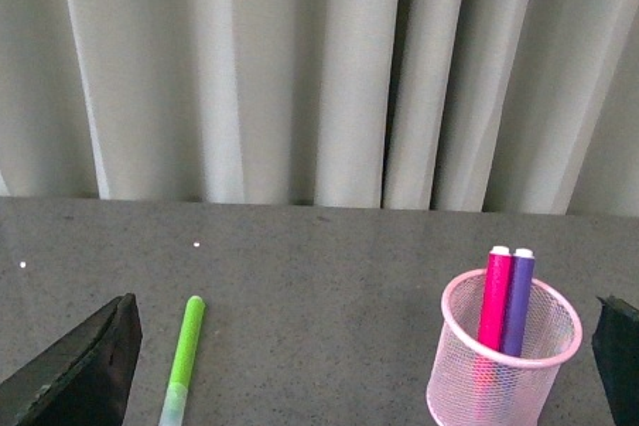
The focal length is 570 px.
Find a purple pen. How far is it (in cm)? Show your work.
Pixel: (523, 259)
Edges: (510, 354), (525, 250)
Size in pixels = sqrt((525 - 510)^2 + (354 - 250)^2) = 105 px
Actual size ≈ 6.7 cm
Distance from the camera = focal length * actual size / size in pixels = 570 * 6.7 / 105 = 36.4 cm
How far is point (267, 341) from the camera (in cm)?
47.6
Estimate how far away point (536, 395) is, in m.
0.367
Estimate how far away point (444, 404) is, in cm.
40.0
